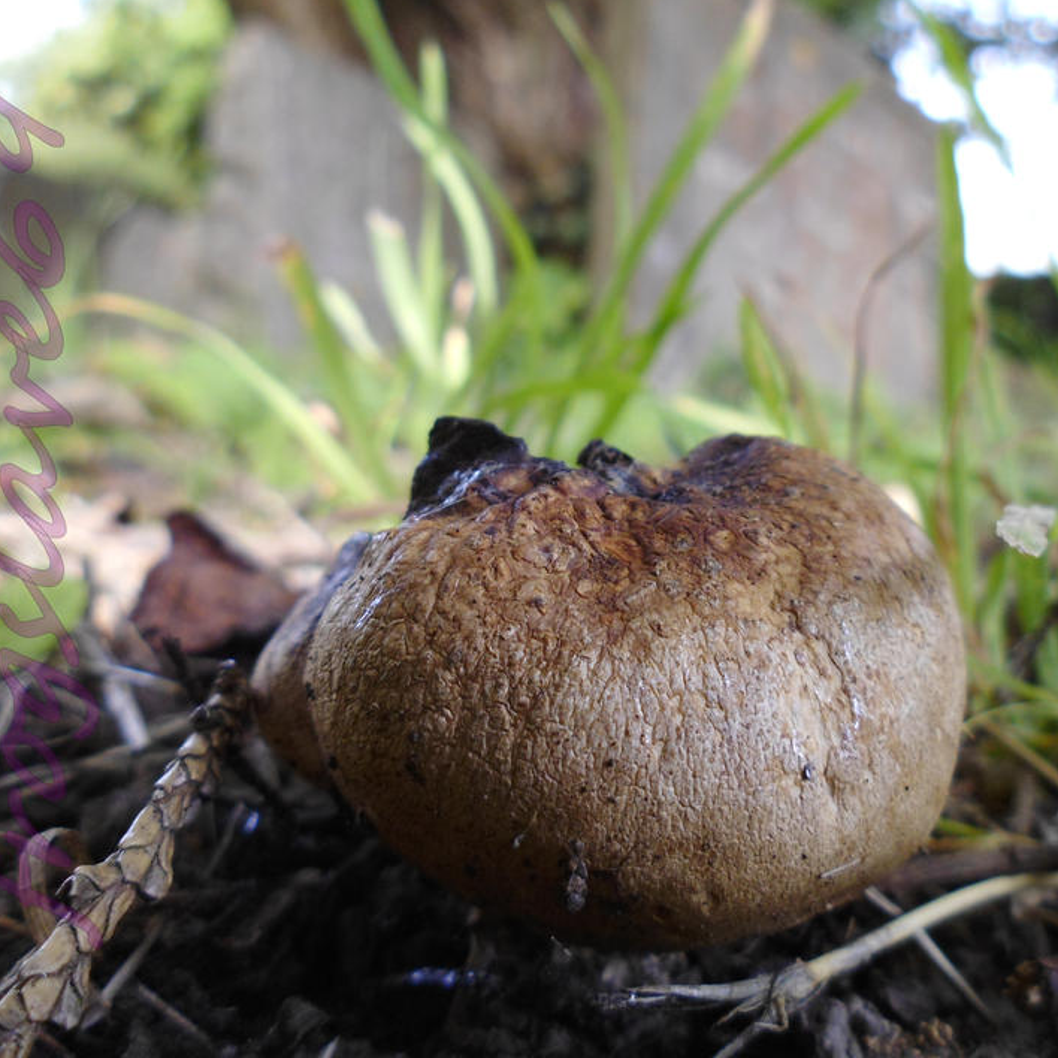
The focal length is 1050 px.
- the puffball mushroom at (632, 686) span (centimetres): 5.1
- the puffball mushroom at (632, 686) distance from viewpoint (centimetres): 7.3
